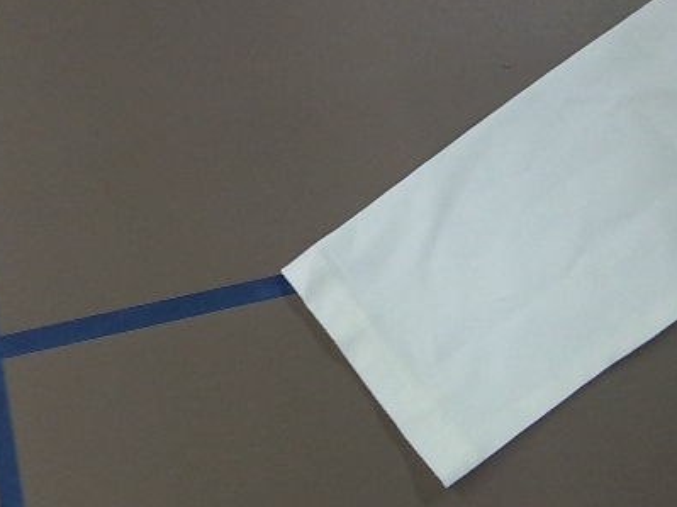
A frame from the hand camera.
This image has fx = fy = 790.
1. Would you say the spot at (x=179, y=468) or the spot at (x=487, y=105) is farther from the camera? Reply in plain English.
The spot at (x=487, y=105).
2. what is distance of the spot at (x=559, y=329) to the camera
Reply in plain English.
Maybe 36.0 cm.
3. Range to the spot at (x=265, y=489)? Reply in plain English.
Roughly 33.2 cm from the viewpoint.
4. Between the spot at (x=559, y=329) and the spot at (x=487, y=105), how far is it? Reply in plain English.
Close to 11.0 cm.
5. What is the depth value of the spot at (x=34, y=102)? Reply in plain English.
The depth is 35.4 cm.
6. depth of the spot at (x=190, y=112)
Reply in plain English.
Close to 36.1 cm.
7. distance camera the spot at (x=618, y=467)
Reply in plain English.
Roughly 35.2 cm.
